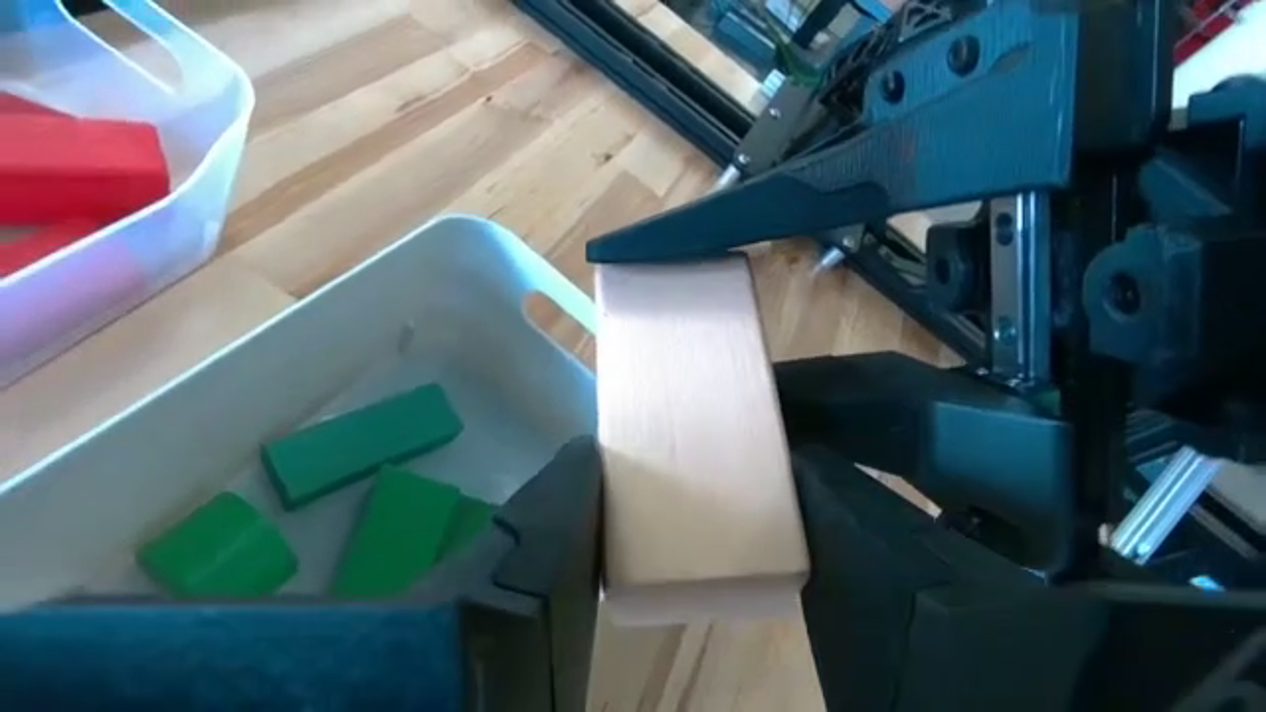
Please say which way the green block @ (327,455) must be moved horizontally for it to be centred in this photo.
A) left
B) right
B

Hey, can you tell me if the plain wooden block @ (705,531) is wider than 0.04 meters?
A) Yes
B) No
B

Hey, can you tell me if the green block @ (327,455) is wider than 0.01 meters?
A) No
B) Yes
B

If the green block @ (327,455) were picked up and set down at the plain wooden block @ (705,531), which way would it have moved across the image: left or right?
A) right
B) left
A

